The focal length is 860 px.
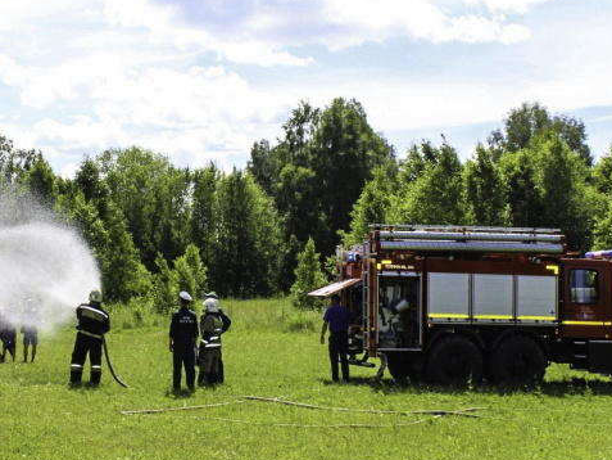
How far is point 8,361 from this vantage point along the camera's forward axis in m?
24.7

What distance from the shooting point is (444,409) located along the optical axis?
1594 cm

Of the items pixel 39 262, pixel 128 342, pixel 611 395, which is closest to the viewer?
pixel 611 395

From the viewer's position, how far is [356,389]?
1836 cm

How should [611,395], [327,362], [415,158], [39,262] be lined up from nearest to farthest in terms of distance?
[611,395] < [327,362] < [39,262] < [415,158]

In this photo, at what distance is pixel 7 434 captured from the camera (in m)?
12.7

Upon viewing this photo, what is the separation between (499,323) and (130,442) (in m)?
9.90

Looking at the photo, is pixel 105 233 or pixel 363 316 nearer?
pixel 363 316

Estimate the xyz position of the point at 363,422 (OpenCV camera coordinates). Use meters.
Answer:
(0.94, 3.18, 14.54)

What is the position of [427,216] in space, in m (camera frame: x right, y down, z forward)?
(6.57, -0.75, 47.27)

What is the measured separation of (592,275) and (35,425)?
1282 centimetres

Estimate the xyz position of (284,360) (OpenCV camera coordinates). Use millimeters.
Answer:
(-641, 3721, 24781)

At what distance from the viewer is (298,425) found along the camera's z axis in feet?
46.1

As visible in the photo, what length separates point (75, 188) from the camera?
204 ft

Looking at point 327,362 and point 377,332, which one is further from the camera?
point 327,362

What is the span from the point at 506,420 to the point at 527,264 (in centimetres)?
560

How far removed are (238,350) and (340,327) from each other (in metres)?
9.35

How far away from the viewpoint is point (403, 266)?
64.0ft

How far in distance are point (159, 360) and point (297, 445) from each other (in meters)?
13.1

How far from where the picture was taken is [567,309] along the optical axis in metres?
19.9

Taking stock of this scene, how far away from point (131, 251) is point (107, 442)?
52.2 m

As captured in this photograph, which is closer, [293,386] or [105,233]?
[293,386]

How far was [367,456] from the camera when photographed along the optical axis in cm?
1189
